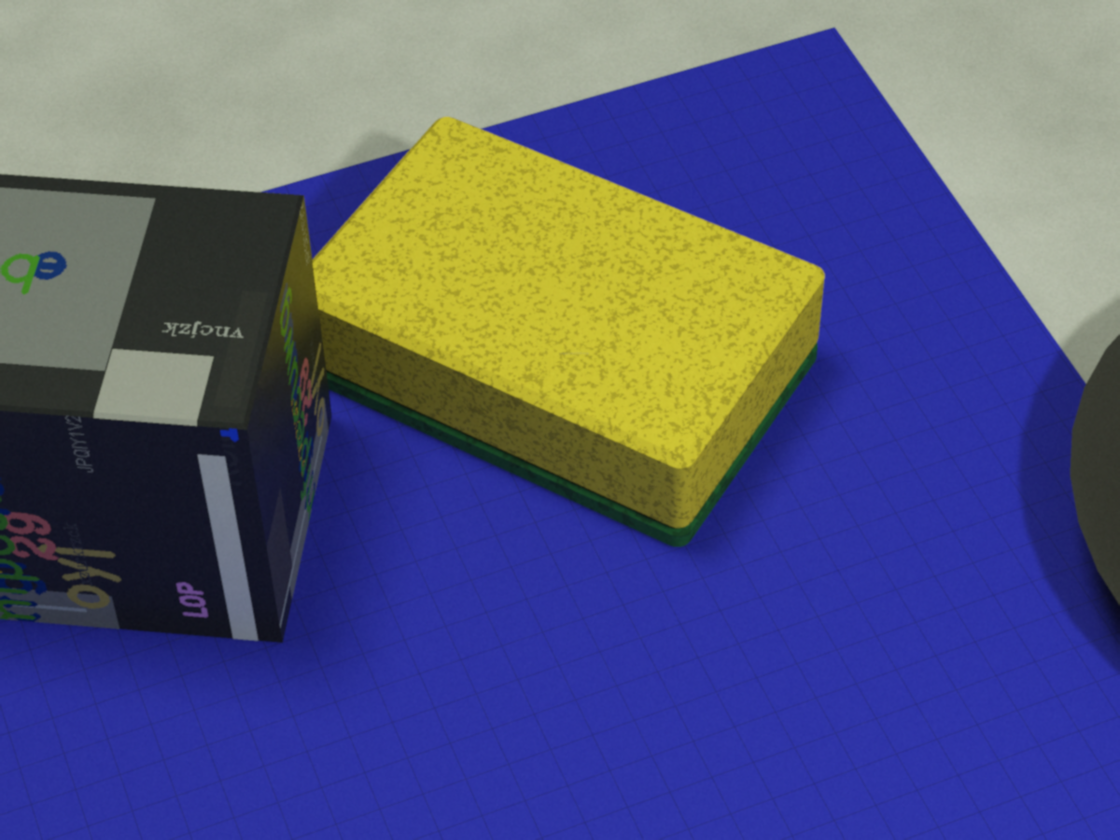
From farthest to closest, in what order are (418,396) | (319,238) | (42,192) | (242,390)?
(319,238) → (418,396) → (42,192) → (242,390)

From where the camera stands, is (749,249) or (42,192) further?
(749,249)

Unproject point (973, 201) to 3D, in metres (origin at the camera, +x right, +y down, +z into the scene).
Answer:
(0.102, -0.054, 0.634)

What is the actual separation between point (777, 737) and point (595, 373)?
88 millimetres

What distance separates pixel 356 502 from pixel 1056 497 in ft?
0.51

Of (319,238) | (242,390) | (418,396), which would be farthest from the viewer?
(319,238)

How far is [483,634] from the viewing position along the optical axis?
549 millimetres

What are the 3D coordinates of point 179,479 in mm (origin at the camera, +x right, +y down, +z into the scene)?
(-75, 12, 507)

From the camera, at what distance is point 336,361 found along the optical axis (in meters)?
0.58

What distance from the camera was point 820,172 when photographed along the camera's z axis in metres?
0.64

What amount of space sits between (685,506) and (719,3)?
18.5 centimetres

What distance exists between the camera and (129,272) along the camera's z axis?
0.52 meters

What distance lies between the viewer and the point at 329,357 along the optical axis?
583mm

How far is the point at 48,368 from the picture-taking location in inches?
19.76

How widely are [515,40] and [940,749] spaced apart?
23.9cm

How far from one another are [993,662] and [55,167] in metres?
0.27

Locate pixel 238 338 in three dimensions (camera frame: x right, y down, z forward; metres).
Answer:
(-0.064, -0.016, 0.506)

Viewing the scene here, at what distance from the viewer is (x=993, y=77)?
0.66 meters

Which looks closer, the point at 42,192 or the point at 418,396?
the point at 42,192

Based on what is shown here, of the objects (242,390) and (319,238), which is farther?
(319,238)

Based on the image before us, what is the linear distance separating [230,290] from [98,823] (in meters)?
0.11

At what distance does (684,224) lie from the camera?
58.4cm

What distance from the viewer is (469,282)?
57.3 cm
